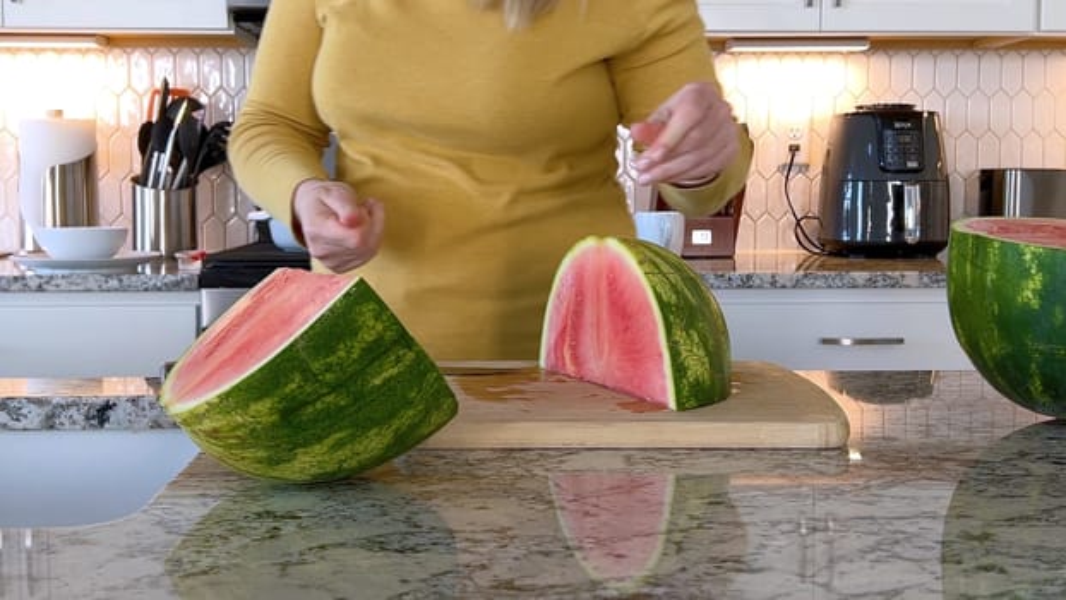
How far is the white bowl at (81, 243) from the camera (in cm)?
251.2
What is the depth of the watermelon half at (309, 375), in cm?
73.4
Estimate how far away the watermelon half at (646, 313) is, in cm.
99.6
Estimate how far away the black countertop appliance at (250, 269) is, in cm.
244.1
